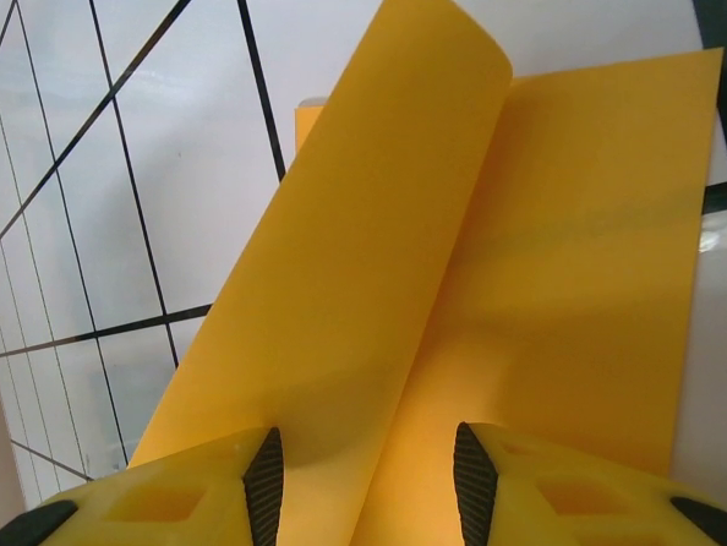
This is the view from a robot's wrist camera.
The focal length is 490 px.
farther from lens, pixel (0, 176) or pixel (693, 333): pixel (0, 176)
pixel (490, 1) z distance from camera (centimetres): 9
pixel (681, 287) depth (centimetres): 7
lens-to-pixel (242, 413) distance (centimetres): 9
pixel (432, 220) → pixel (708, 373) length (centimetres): 5
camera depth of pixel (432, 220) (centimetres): 9
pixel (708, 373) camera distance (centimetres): 7
